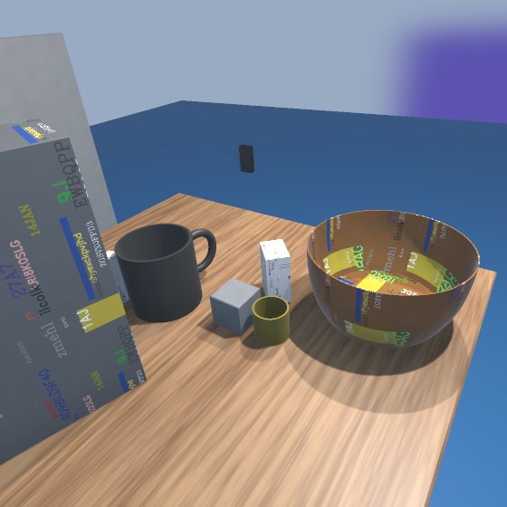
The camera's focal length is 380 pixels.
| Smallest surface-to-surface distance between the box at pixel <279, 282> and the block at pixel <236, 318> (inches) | 0.6 |
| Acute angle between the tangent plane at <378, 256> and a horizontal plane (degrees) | 69 |
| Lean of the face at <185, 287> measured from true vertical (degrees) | 0 |
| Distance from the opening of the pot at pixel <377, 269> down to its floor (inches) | 2.8 |
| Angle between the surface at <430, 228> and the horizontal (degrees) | 88 |
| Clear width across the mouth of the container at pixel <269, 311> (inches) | 1.3 |
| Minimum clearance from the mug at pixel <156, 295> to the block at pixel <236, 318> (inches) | 1.3 |
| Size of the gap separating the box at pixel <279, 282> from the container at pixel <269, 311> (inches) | 1.0 |
